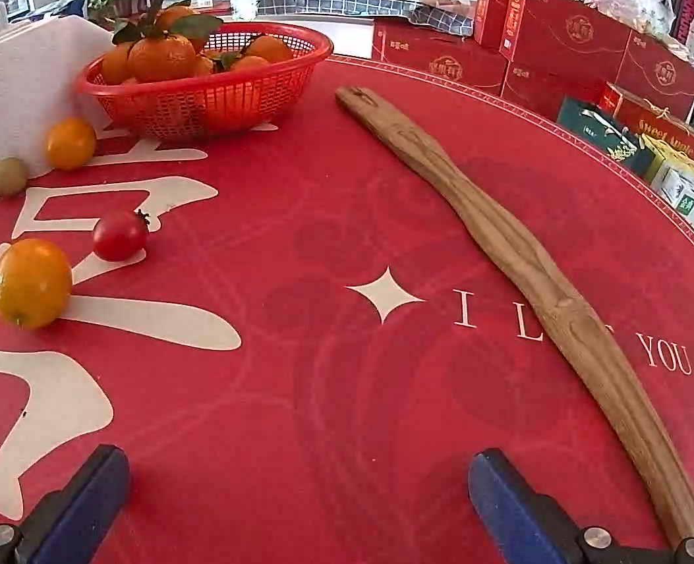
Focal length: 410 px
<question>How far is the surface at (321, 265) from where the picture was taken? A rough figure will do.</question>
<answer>About 16cm</answer>
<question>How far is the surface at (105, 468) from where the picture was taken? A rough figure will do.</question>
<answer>About 8cm</answer>
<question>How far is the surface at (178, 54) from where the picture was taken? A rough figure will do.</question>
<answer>About 19cm</answer>
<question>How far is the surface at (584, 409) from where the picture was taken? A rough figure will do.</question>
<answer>About 13cm</answer>
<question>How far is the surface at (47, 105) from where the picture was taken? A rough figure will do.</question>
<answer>About 18cm</answer>
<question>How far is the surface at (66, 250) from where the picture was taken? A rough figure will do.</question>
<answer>About 16cm</answer>
